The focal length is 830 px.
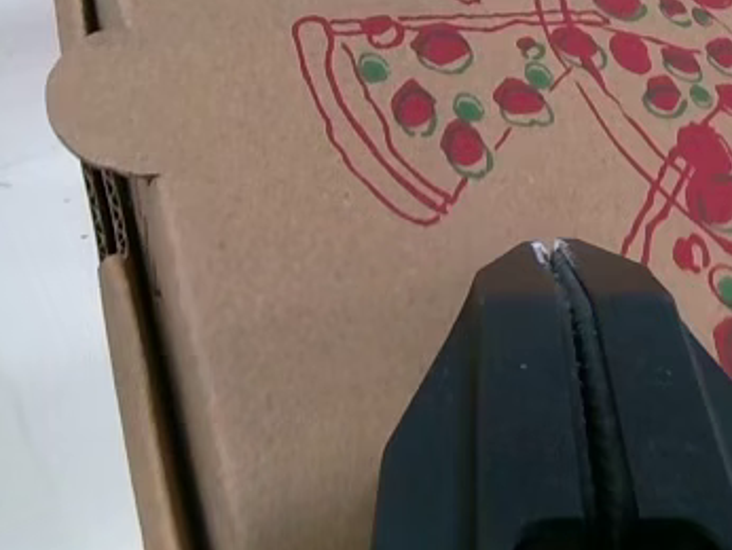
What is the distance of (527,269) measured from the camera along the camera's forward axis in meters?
0.086

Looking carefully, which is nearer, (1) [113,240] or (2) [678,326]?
(2) [678,326]

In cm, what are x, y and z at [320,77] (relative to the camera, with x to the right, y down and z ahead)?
(-0.6, -2.6, 11.0)

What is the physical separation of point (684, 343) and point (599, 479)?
15 mm

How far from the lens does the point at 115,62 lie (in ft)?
0.333

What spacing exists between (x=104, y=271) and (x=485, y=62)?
0.193ft

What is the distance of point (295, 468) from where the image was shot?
88 mm

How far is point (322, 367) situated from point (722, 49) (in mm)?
93

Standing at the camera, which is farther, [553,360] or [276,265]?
[276,265]

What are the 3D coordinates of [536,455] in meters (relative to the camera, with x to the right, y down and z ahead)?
(0.013, 0.014, 0.064)

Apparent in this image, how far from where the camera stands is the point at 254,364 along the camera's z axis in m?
0.091

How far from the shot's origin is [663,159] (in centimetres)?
12.0

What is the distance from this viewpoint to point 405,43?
0.116 meters

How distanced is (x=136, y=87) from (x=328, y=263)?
3.1cm

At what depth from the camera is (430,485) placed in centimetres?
6.9

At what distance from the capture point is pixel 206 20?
109mm

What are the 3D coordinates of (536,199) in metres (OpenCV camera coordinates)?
(0.023, -0.010, 0.111)

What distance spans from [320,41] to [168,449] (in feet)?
0.182

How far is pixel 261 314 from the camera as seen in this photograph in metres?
0.094
